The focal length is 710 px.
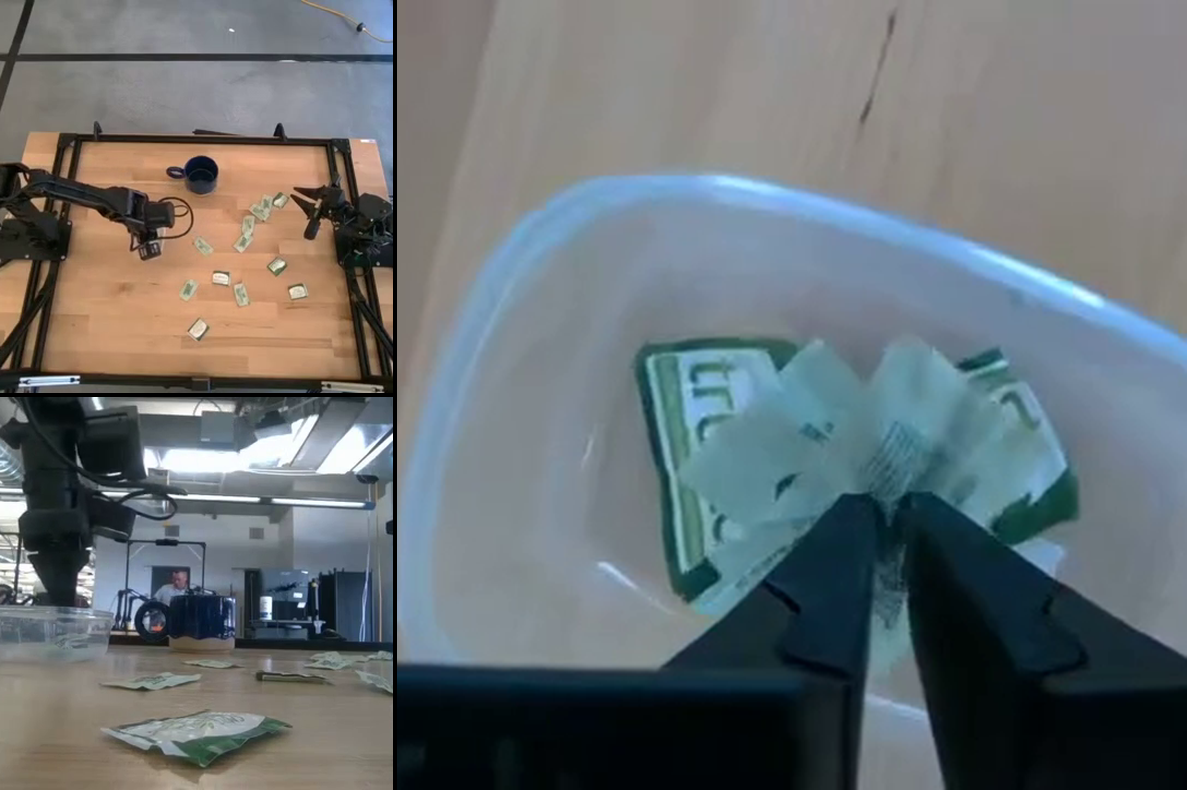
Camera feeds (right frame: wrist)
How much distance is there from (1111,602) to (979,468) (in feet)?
0.17

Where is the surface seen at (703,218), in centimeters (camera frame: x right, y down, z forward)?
(-1.8, -3.5, 14.2)

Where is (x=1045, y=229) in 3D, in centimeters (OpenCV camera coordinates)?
(5.0, -3.2, 13.9)

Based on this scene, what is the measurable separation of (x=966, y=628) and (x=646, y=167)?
4.29 inches

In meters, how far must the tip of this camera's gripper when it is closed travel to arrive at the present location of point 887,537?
0.01

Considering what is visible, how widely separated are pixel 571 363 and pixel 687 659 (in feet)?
0.33

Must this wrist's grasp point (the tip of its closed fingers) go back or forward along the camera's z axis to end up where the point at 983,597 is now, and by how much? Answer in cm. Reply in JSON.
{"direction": "back", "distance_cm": 3.9}

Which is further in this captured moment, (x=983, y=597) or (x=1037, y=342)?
(x=1037, y=342)

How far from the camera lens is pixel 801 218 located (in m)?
0.14

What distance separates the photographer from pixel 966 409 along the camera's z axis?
0.413ft

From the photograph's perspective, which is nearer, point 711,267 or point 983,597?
point 983,597

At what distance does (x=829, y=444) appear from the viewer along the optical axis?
0.411 ft

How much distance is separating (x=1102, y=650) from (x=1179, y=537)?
102 millimetres

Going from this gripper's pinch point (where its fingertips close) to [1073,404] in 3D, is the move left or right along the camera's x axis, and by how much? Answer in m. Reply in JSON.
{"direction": "right", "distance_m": 0.046}

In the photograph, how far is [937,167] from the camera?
0.14m

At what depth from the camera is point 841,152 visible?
139mm

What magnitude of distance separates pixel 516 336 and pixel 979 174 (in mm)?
99

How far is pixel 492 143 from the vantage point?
142 mm

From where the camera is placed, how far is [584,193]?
0.14m

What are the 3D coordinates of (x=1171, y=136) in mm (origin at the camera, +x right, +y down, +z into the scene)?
(73, -50, 135)

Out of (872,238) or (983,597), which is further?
(872,238)

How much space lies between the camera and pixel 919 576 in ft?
0.29

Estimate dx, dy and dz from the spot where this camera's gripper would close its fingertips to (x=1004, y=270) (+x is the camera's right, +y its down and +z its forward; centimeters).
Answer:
(3.0, -4.4, 3.0)

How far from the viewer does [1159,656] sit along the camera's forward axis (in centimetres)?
6.0

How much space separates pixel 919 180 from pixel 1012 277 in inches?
1.03
